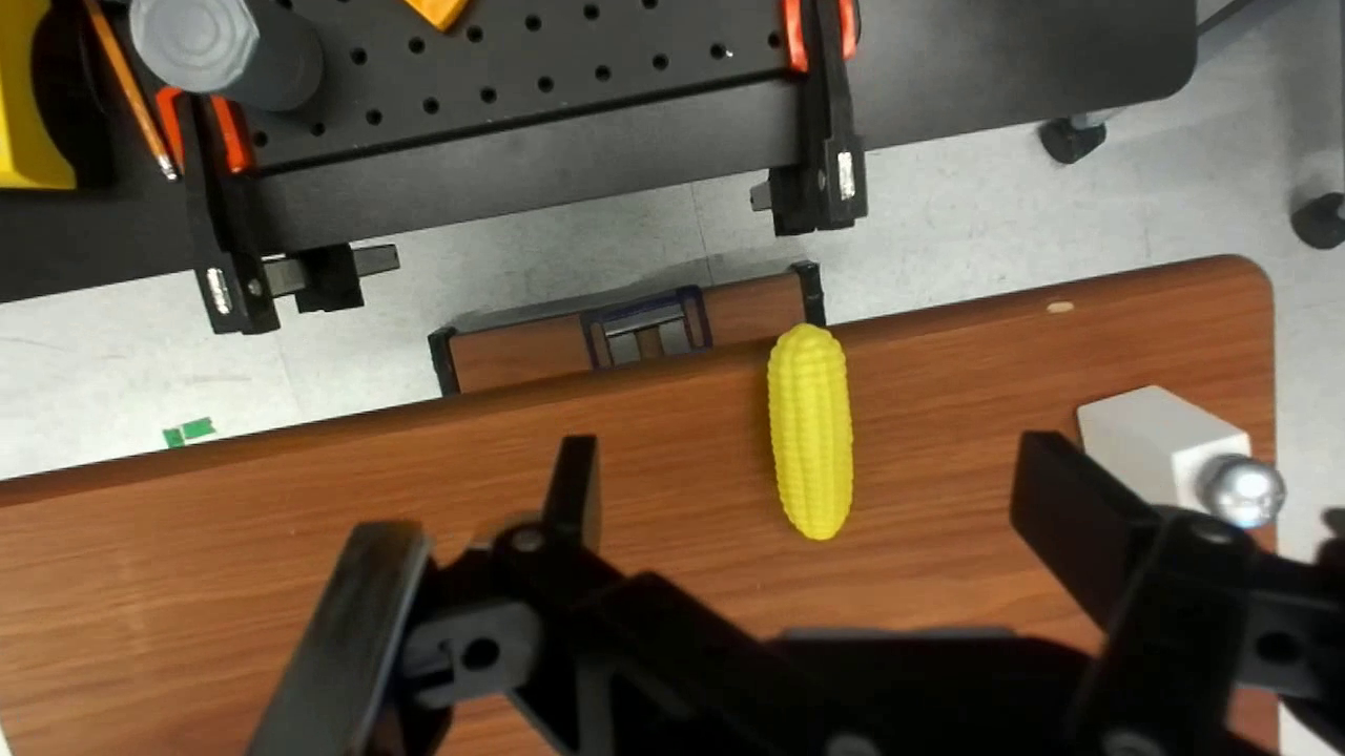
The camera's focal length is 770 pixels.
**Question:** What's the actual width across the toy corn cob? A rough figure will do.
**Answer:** I'd say 33 mm.

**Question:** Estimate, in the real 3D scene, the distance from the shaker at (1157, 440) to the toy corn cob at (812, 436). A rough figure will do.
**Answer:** It's about 129 mm.

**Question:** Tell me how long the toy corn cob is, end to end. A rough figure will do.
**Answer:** Maybe 93 mm.

